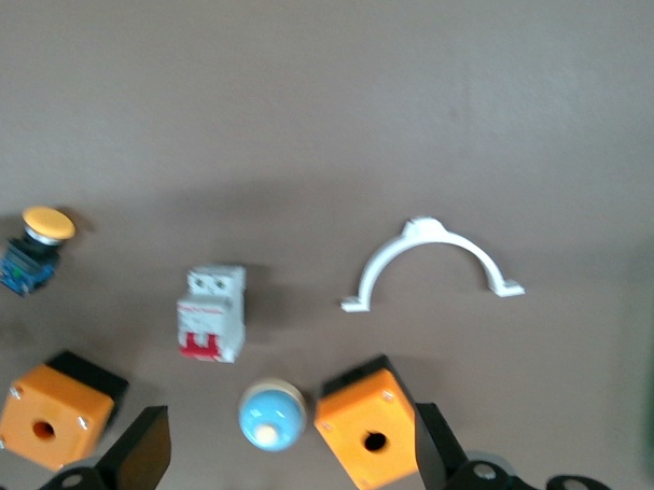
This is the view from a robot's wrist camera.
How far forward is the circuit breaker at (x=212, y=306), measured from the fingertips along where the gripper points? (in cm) About 16.9 cm.
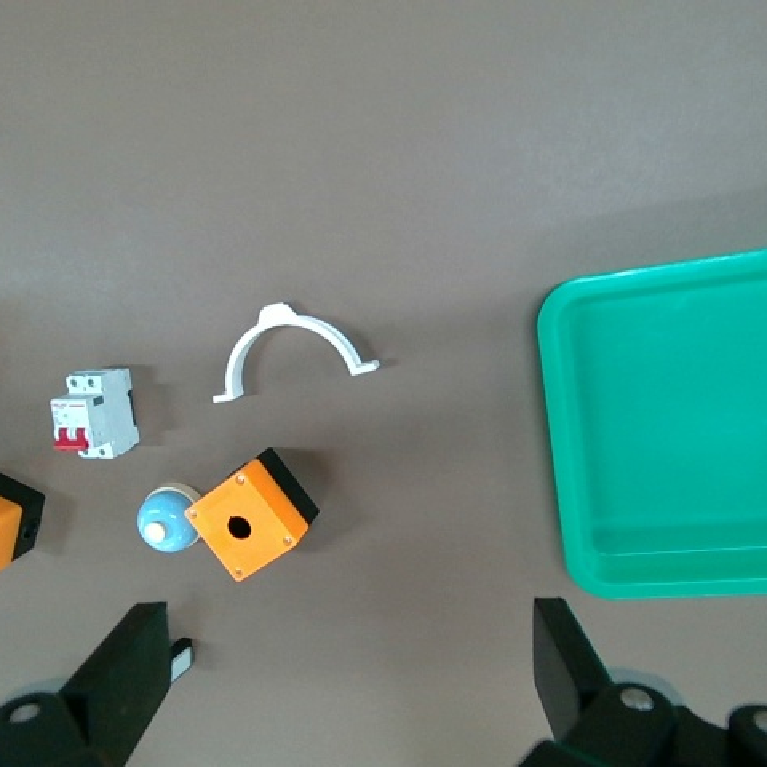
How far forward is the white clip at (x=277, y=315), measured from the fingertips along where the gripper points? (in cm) About 37.1 cm.
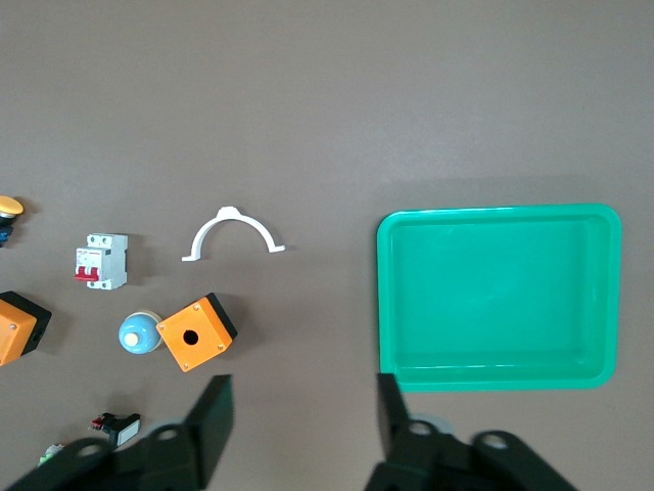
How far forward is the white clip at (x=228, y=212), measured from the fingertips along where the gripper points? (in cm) About 42.0 cm.
